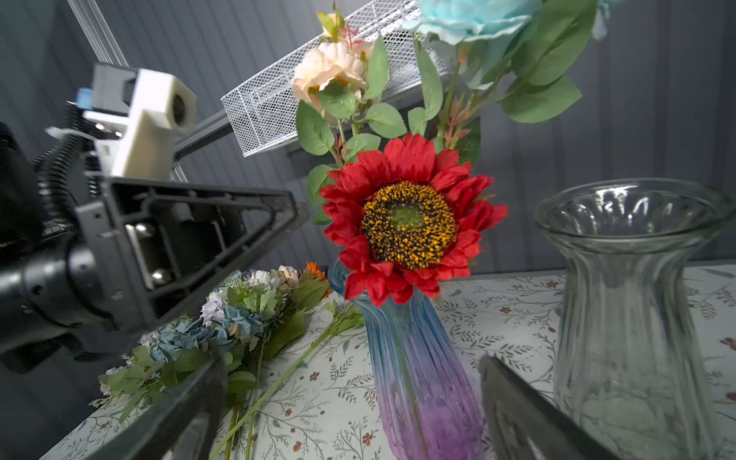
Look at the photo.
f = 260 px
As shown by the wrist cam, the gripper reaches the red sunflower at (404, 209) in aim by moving up.
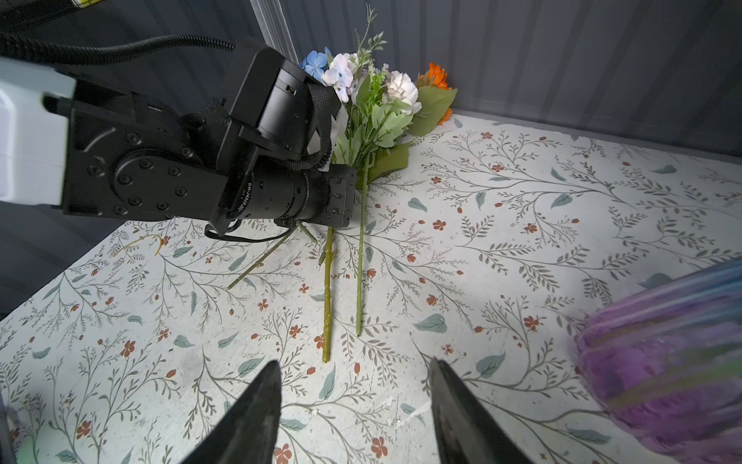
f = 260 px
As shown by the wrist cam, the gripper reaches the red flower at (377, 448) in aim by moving down.
